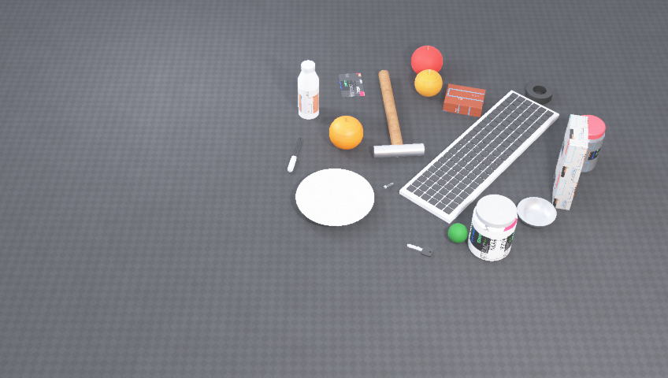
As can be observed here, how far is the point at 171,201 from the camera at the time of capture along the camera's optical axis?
187.3 centimetres

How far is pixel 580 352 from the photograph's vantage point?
1.625 meters

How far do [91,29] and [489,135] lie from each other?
104.7 centimetres

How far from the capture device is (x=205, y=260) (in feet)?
5.788

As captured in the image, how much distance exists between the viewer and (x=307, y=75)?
1.974 m

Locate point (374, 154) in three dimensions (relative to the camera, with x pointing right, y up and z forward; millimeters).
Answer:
(89, 75, 1952)

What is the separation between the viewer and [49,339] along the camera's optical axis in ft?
5.357

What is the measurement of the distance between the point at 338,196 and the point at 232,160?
0.256 m

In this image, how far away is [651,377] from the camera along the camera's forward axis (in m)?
1.590

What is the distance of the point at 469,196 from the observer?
6.143 feet

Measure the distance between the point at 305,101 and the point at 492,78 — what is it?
18.81 inches

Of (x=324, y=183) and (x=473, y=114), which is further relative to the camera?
(x=473, y=114)

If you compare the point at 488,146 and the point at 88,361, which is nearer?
the point at 88,361

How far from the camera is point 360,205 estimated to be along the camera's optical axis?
1.858 meters

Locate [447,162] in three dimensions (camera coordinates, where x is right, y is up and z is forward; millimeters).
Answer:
(245, 57, 1937)

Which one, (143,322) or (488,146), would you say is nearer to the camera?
(143,322)

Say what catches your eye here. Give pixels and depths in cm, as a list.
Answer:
- ball [458,233]: 177.4 cm
- hammer [394,127]: 200.2 cm

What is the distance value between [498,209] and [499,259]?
113 millimetres
